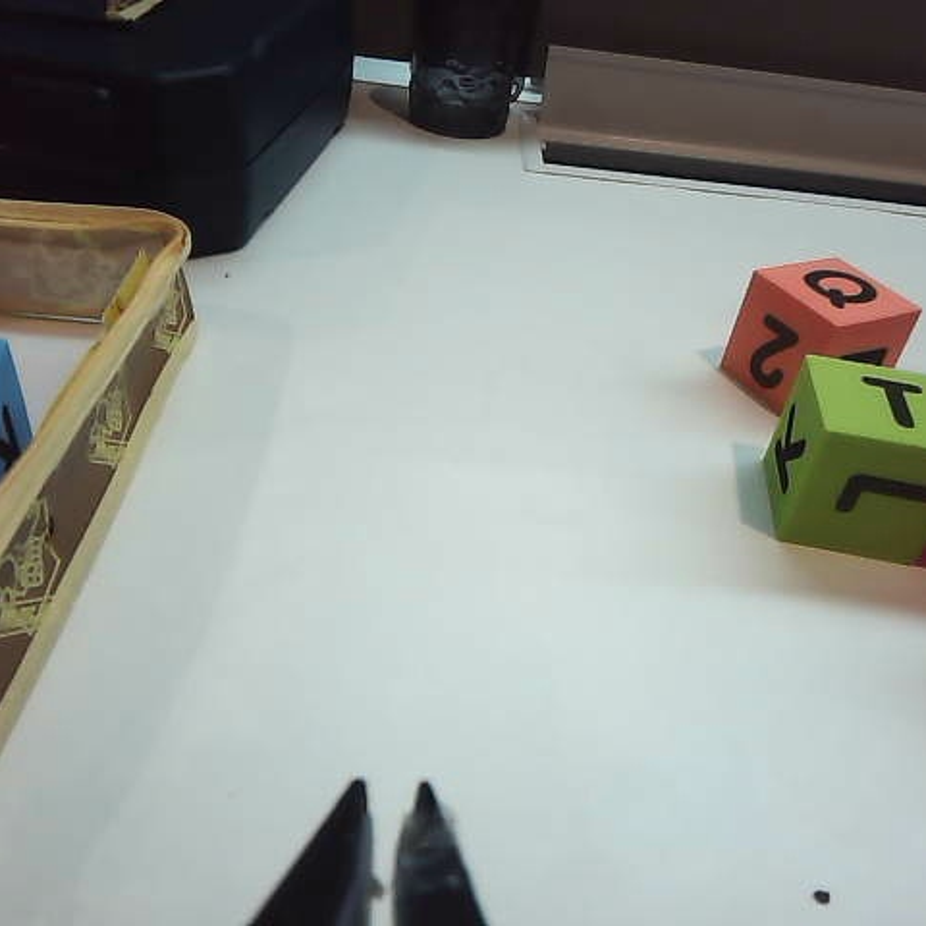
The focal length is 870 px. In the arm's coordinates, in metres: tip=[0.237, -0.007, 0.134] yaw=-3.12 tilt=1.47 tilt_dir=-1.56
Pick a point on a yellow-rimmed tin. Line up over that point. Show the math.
Yellow-rimmed tin: at (37, 581)
Going straight down, the gripper lands: below the image
Error right in the image ~ -0.107 m
Error up in the image ~ 0.125 m
Image right, in the arm's axes = (cos(yaw), sin(yaw)) = (cos(-3.12), sin(-3.12)) = (-1.000, -0.022)
Image up, in the arm's axes = (-sin(yaw), cos(yaw)) = (0.022, -1.000)
Move = error right * image right + error up * image up = -0.107 * (-1.000, -0.022) + 0.125 * (0.022, -1.000) = (0.110, -0.123) m
Goal = tip + move = (0.237, -0.007) + (0.110, -0.123) = (0.347, -0.130) m
Length of the move = sqrt(0.110**2 + (-0.123)**2) = 0.165 m
Lined up before moving (within 0.02 m)? 0.165 >= 0.02, so no
